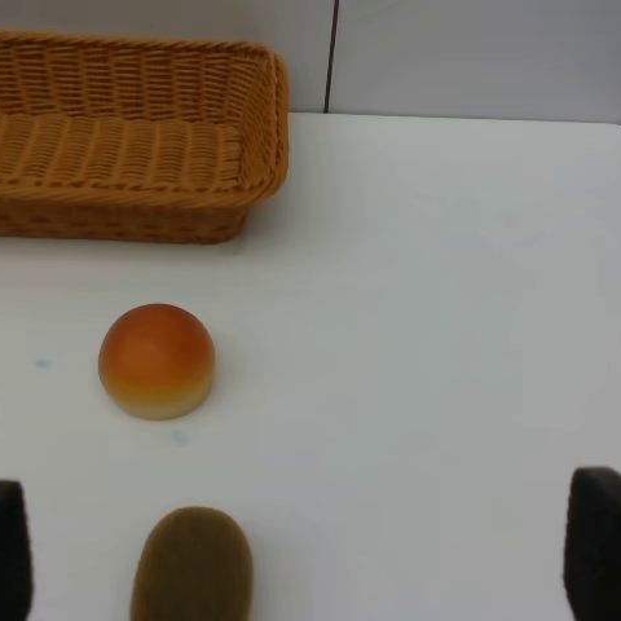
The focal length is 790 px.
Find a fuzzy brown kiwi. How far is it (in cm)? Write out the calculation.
Location: (194, 572)
Edge pixels: (139, 564), (251, 564)
Apparent span = 251 - 139 = 112 px
Actual span ≈ 5.0 cm
Depth = focal length × actual span / apparent span = 790 × 5.0 / 112 = 35.3 cm
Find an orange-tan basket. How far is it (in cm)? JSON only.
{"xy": [22, 135], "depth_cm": 62.1}
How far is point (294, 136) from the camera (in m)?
0.639
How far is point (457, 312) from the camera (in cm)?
51.7
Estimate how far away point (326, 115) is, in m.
0.661
